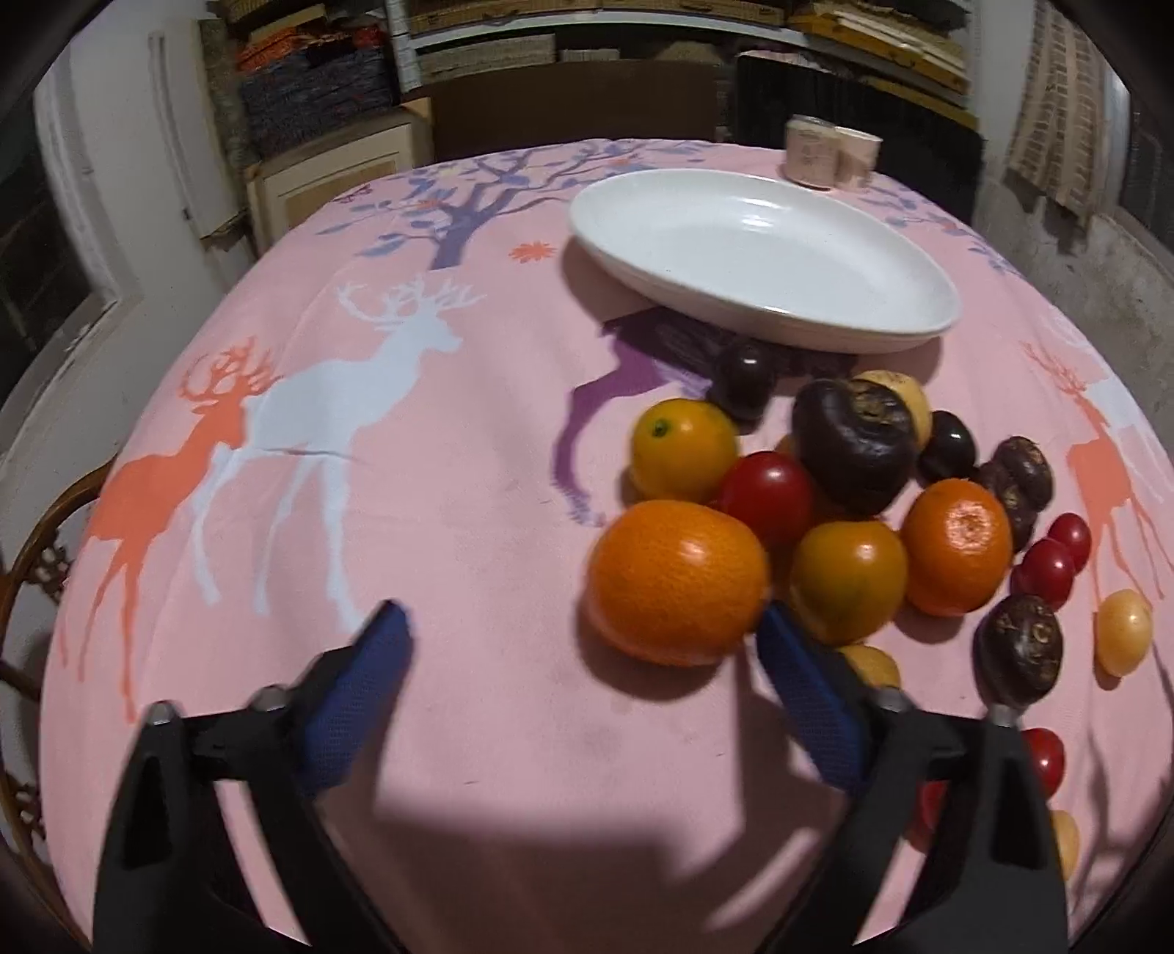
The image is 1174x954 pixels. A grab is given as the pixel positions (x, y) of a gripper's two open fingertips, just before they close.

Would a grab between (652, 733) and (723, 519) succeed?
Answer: Yes

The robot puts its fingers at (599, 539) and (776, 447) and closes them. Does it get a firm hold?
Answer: No

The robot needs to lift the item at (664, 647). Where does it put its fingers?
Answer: [[568, 554], [783, 635]]

